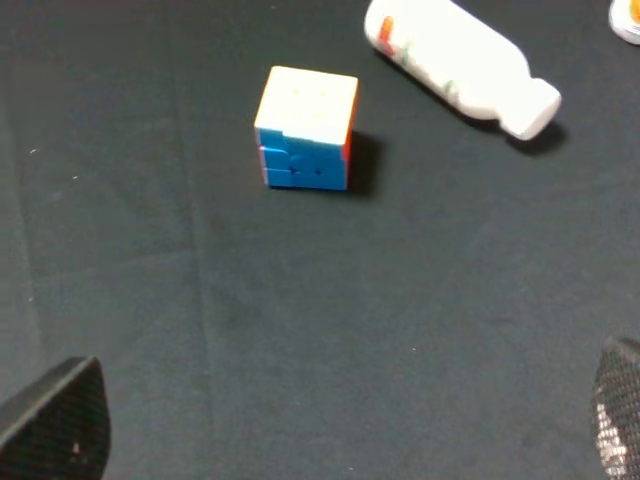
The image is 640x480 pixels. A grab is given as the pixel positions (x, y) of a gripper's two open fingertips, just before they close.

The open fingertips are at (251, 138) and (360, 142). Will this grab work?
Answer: Yes

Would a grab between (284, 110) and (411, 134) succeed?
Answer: No

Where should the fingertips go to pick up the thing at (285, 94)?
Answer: [[250, 125], [366, 139]]

